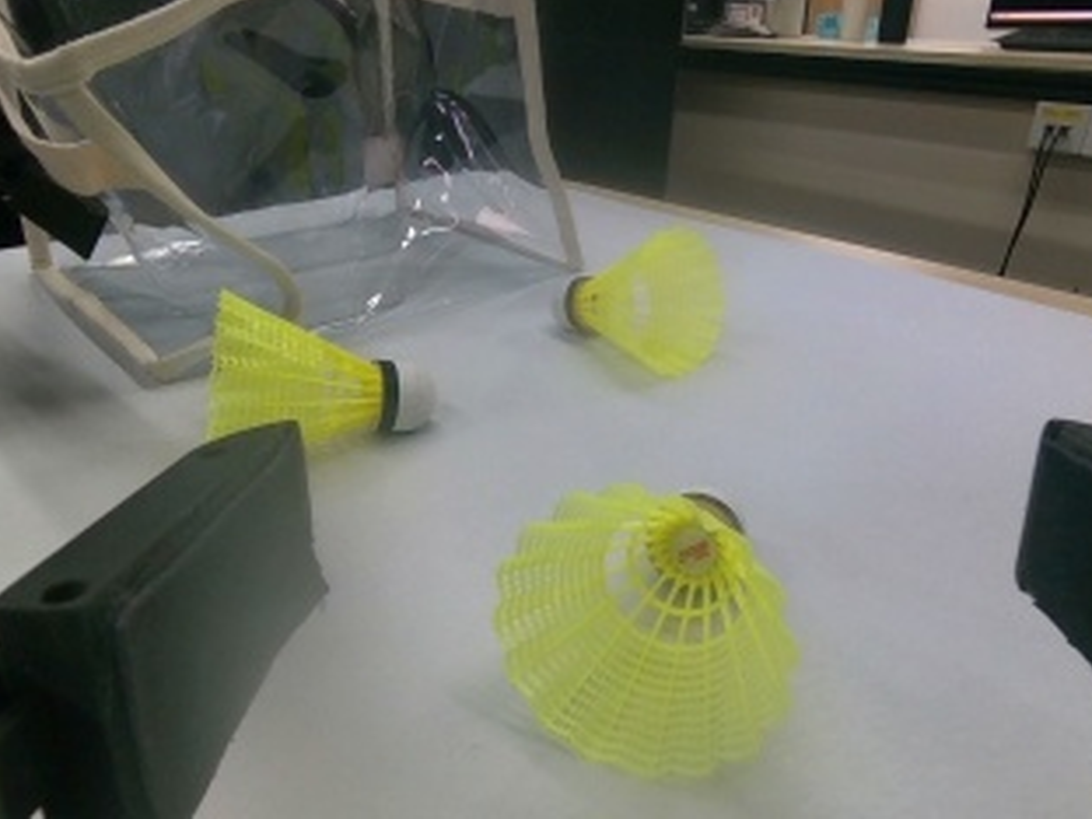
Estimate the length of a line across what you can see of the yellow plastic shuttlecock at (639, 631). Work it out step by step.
True size: about 6.3 cm
Edge pixels: (498, 631), (789, 631)
Size in the image = 789 - 498 = 291 px
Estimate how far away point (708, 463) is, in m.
0.274
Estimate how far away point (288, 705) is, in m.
0.177
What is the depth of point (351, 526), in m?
0.239
